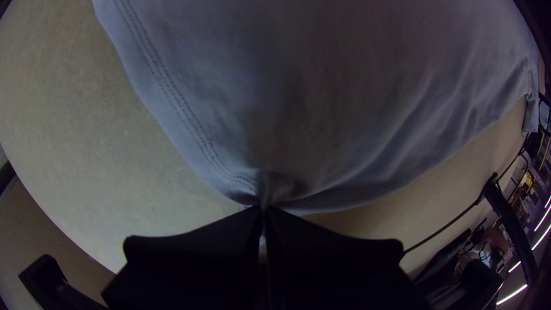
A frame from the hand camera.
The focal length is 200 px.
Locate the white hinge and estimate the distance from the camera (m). no white hinge visible
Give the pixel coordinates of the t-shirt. (322, 103)
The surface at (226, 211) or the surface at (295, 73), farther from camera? surface at (226, 211)
